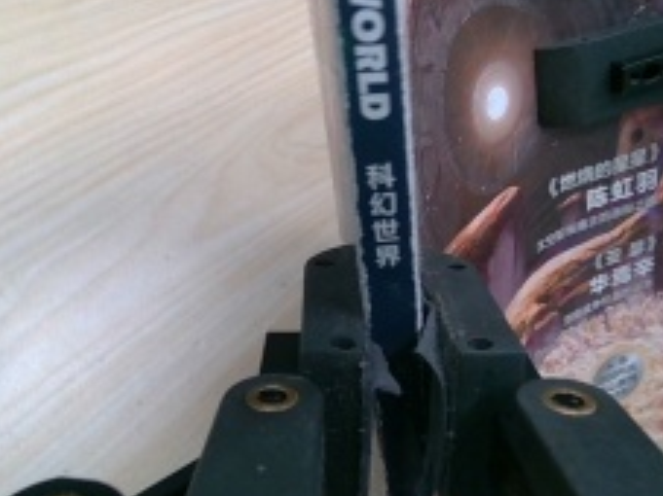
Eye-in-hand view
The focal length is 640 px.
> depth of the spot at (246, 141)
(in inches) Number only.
13.0
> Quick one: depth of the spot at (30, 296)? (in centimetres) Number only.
24.1
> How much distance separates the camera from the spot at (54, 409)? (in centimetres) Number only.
21.6
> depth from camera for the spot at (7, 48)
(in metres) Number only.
0.326
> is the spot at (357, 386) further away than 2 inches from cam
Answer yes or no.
Yes.
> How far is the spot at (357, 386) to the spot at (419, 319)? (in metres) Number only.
0.012
